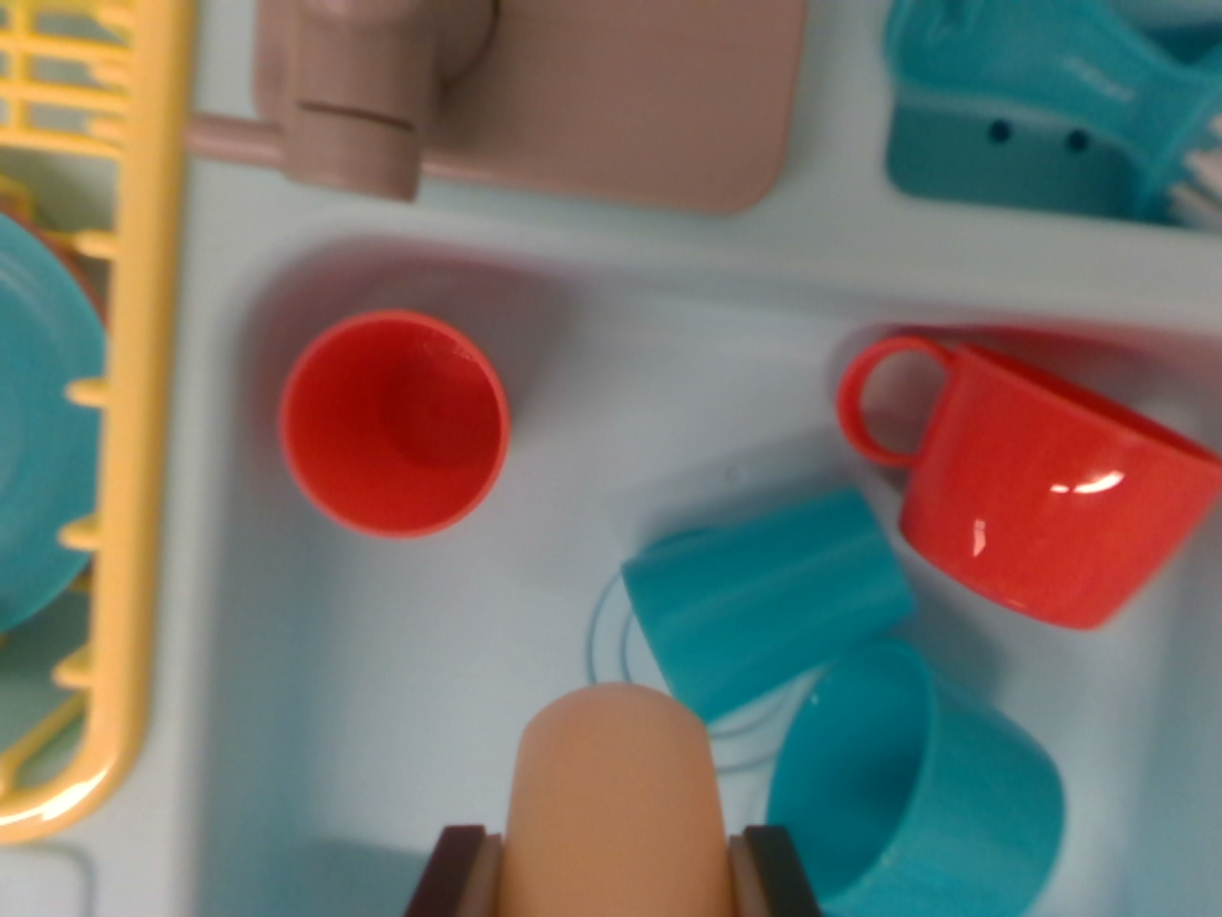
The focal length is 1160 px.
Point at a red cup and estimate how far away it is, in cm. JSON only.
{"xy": [396, 425], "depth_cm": 26.0}
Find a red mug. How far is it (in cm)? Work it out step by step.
Location: (1041, 488)
Opposite edges: (837, 393), (1170, 559)
Size in the image = √((1170 - 837)² + (559 - 393)²) = 372 px
True size ≈ 7.3 cm
Distance from the camera = focal length · true size / size in the image = 1160 · 7.3 / 372 = 22.8 cm
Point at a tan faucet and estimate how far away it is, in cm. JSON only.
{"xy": [373, 106], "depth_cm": 14.6}
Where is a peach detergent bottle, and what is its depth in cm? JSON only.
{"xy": [619, 799], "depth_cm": 14.9}
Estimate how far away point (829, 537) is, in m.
0.239
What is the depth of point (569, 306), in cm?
25.8
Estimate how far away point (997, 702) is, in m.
0.270
